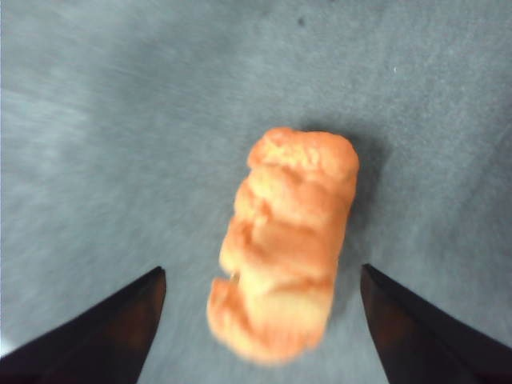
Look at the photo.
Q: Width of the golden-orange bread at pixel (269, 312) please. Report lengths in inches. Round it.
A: Something like 2 inches.
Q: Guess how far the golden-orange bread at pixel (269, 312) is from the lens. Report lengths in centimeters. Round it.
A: Depth: 16 centimeters.
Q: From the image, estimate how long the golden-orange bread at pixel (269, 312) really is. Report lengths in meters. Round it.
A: About 0.11 meters.
